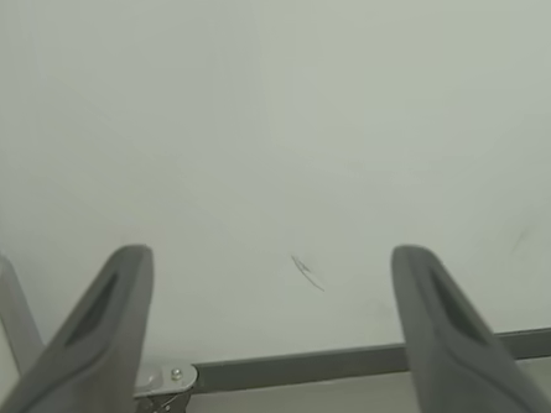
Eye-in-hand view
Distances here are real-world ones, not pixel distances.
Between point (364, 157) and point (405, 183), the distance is 2.2 inches.
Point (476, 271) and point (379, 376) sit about 7.1 inches from each other.
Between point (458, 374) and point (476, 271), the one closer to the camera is point (458, 374).
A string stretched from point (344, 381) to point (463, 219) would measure 10.1 inches.
